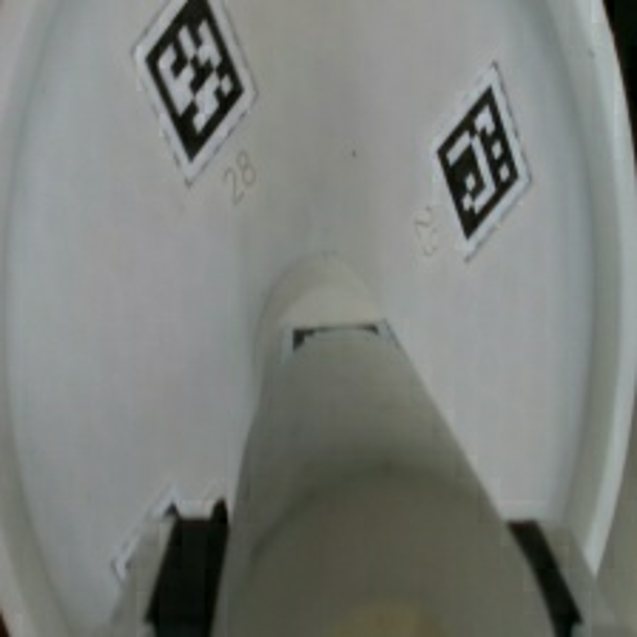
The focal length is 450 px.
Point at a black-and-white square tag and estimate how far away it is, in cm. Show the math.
Pixel: (191, 63)
Endpoints: (156, 101), (245, 65)
Apparent size = √((245 − 156)² + (101 − 65)²) = 96 px
Actual size ≈ 2.6 cm
Distance = focal length × actual size ÷ apparent size = 450 × 2.6 ÷ 96 = 12.2 cm
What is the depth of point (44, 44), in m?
0.118
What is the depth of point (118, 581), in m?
0.146
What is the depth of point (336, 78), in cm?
13.4
